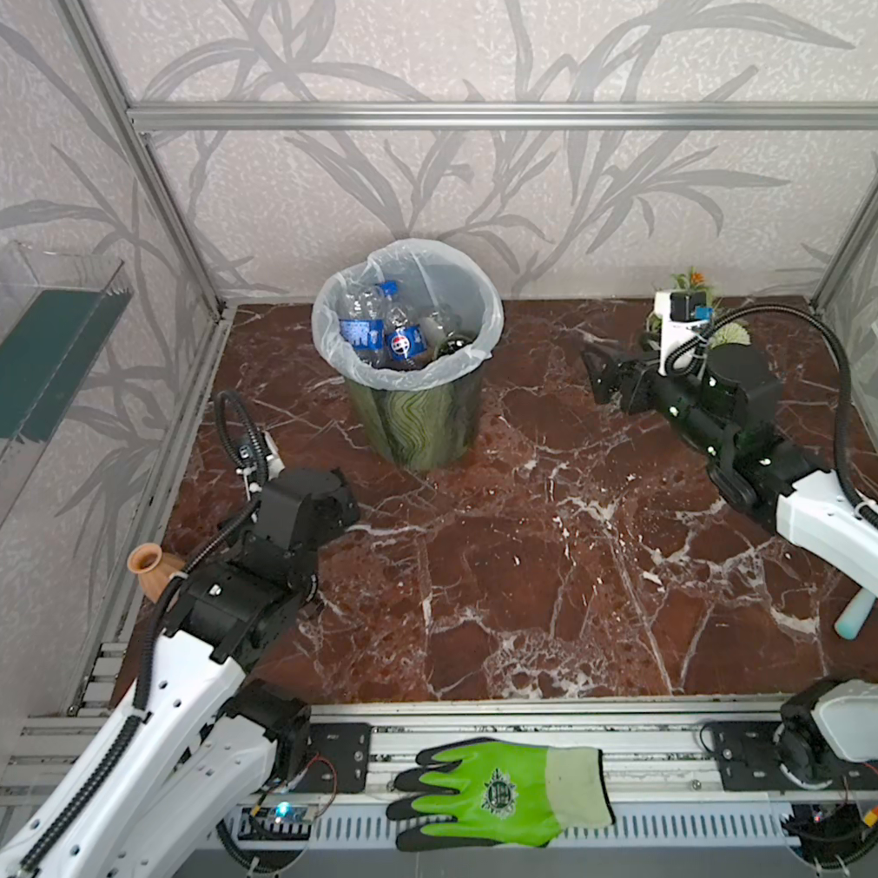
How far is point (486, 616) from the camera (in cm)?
86.0
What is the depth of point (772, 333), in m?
1.191
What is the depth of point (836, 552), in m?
0.539
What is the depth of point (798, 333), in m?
1.188
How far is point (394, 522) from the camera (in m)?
0.947
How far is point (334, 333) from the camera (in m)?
0.844
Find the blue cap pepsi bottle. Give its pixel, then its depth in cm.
(405, 343), 91.7 cm
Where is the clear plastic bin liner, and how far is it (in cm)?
(429, 273), 94.6 cm
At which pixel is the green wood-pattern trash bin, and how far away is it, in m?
(427, 429), 0.904 m
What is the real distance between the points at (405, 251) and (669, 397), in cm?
44.0
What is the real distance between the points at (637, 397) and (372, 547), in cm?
46.1
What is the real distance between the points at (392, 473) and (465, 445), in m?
0.123
